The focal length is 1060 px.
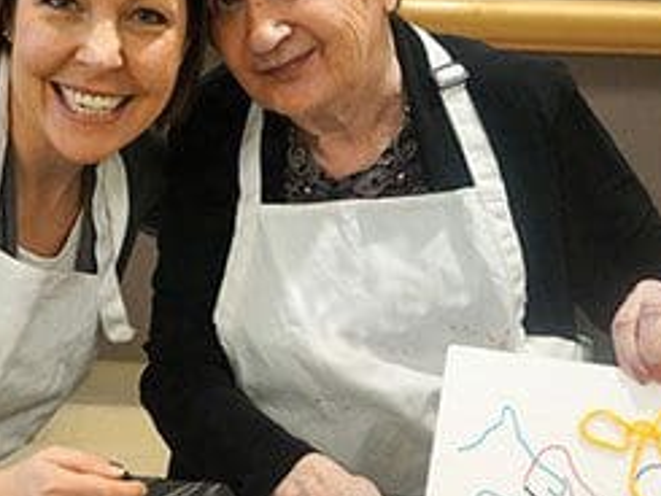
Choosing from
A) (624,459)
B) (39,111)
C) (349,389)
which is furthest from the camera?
(349,389)

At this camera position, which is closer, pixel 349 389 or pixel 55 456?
pixel 55 456

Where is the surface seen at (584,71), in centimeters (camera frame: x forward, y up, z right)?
(220, 35, 50)

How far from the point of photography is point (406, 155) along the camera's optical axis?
1237 millimetres

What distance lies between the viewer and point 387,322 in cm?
121

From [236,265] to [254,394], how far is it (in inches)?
6.2

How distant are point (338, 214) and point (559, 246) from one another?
0.84 ft

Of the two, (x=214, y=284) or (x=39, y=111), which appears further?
(x=214, y=284)

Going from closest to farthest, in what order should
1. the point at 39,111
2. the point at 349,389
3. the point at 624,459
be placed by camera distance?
the point at 624,459 < the point at 39,111 < the point at 349,389

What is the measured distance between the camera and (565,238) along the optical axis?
1.28m

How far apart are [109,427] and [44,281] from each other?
4.87ft

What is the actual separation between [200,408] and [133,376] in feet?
4.69

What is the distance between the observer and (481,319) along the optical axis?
1217 mm

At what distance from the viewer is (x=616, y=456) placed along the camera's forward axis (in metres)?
0.80

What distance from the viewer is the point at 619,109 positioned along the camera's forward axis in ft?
7.36

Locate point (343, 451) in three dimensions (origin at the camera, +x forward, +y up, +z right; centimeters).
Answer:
(125, -24, 1)

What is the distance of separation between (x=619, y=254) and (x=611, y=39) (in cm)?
93

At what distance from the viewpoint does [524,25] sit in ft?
6.89

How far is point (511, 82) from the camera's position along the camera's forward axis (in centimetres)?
126

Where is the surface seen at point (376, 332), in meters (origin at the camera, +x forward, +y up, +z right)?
(1.21, -0.10, 0.05)

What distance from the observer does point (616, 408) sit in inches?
32.5

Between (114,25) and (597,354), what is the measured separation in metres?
0.73

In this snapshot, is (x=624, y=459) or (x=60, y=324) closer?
(x=624, y=459)
